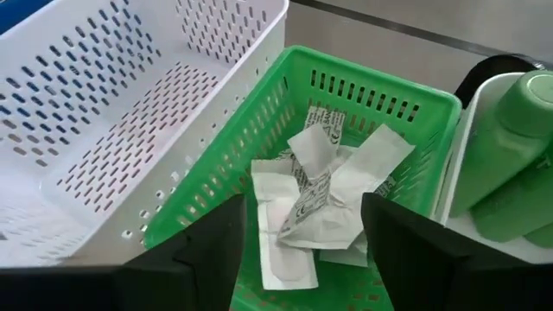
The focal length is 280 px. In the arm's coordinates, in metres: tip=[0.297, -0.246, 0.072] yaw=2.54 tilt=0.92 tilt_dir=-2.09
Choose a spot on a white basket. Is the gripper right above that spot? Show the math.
White basket: pixel (131, 72)
Where the gripper would land: (312, 241)
Error right in the picture: about -0.152 m
Error up in the picture: about 0.152 m
Picture right, in the arm's axes = (cos(yaw), sin(yaw)) = (cos(2.54), sin(2.54)) = (-0.824, 0.566)
Picture up, in the arm's axes = (-sin(yaw), cos(yaw)) = (-0.566, -0.824)
Move = error right * picture right + error up * picture up = -0.152 * (-0.824, 0.566) + 0.152 * (-0.566, -0.824) = (0.039, -0.211) m
Target = tip + move = (0.297, -0.246) + (0.039, -0.211) = (0.336, -0.457) m
Distance to move = sqrt(0.039^2 + (-0.211)^2) = 0.215 m
Lined up (within 0.02 m)? 0.215 >= 0.02, so no
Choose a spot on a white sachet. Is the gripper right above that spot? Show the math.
White sachet: pixel (289, 273)
Where the gripper would land: (312, 241)
Error right in the picture: about -0.013 m
Error up in the picture: about -0.017 m
Picture right, in the arm's axes = (cos(yaw), sin(yaw)) = (cos(2.54), sin(2.54)) = (-0.824, 0.566)
Picture up, in the arm's axes = (-sin(yaw), cos(yaw)) = (-0.566, -0.824)
Move = error right * picture right + error up * picture up = -0.013 * (-0.824, 0.566) + (-0.017) * (-0.566, -0.824) = (0.020, 0.007) m
Target = tip + move = (0.297, -0.246) + (0.020, 0.007) = (0.317, -0.239) m
Distance to move = sqrt(0.020^2 + 0.007^2) = 0.021 m
Lined up (within 0.02 m)? 0.021 >= 0.02, so no
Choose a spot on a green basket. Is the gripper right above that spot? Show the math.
Green basket: pixel (309, 79)
Where the gripper would land: (312, 241)
Error right in the picture: about 0.005 m
Error up in the picture: about 0.109 m
Picture right, in the arm's axes = (cos(yaw), sin(yaw)) = (cos(2.54), sin(2.54)) = (-0.824, 0.566)
Picture up, in the arm's axes = (-sin(yaw), cos(yaw)) = (-0.566, -0.824)
Move = error right * picture right + error up * picture up = 0.005 * (-0.824, 0.566) + 0.109 * (-0.566, -0.824) = (-0.066, -0.087) m
Target = tip + move = (0.297, -0.246) + (-0.066, -0.087) = (0.231, -0.333) m
Distance to move = sqrt((-0.066)^2 + (-0.087)^2) = 0.109 m
Lined up (within 0.02 m)? 0.109 >= 0.02, so no
